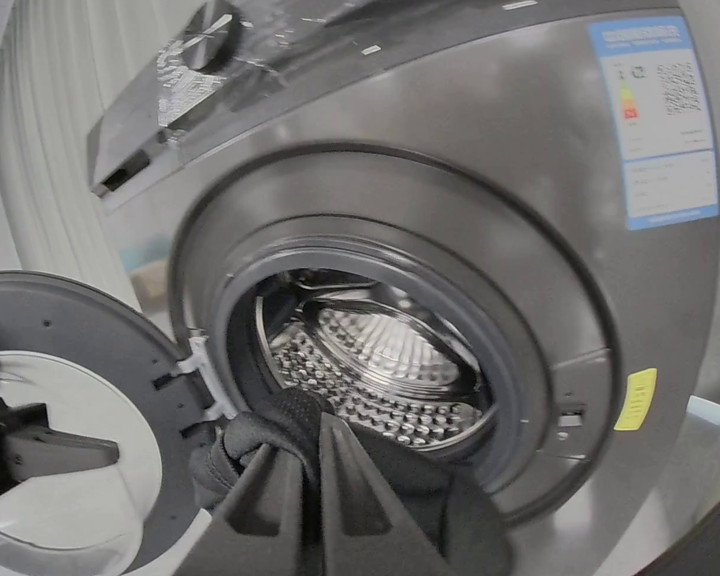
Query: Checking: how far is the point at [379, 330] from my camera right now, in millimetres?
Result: approximately 619 millimetres
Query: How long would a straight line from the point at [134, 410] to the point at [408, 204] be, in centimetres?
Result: approximately 37.8 centimetres
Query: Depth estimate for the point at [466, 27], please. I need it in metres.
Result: approximately 0.131 metres
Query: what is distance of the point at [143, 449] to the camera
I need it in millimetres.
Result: approximately 295 millimetres
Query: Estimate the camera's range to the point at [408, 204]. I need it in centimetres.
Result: approximately 19.6 centimetres
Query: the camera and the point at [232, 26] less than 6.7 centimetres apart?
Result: no
